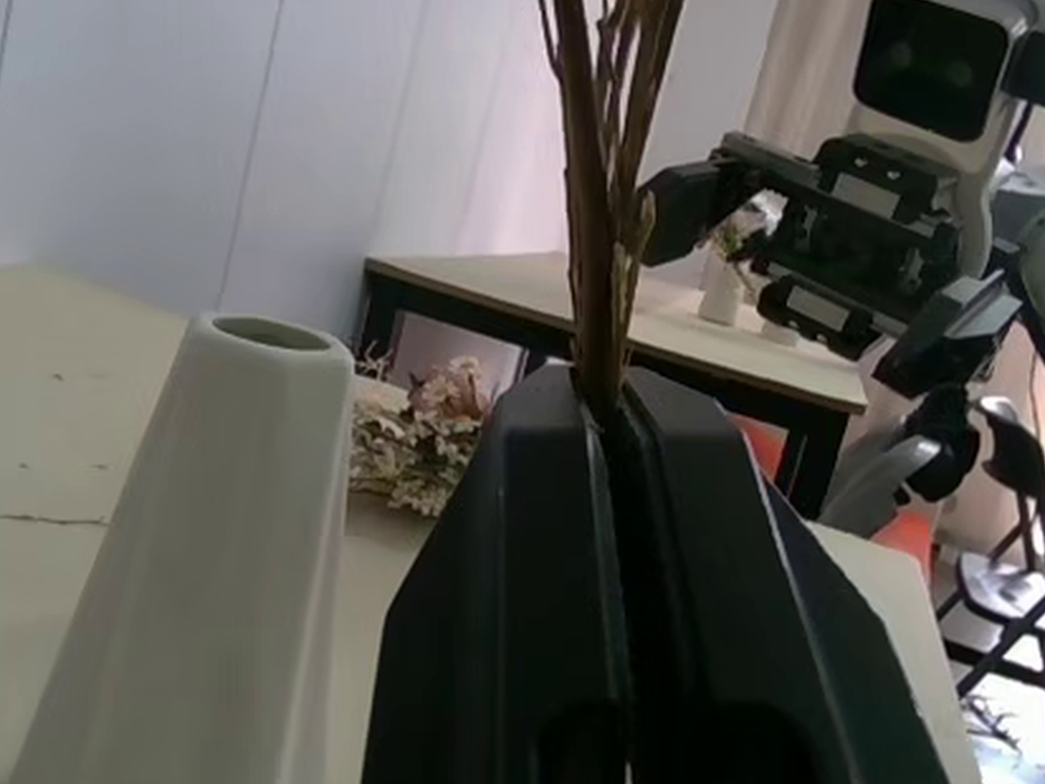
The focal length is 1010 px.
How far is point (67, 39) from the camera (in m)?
0.87
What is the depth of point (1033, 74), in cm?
25.6
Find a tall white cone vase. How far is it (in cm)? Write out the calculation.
Location: (165, 777)
Edge pixels: (89, 577), (327, 669)
Size in pixels = √((327 − 89)² + (669 − 577)²) = 255 px
Real size ≈ 6.6 cm
Distance = focal length × real size / size in pixels = 1010 × 6.6 / 255 = 26.1 cm
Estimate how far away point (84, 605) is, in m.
0.26
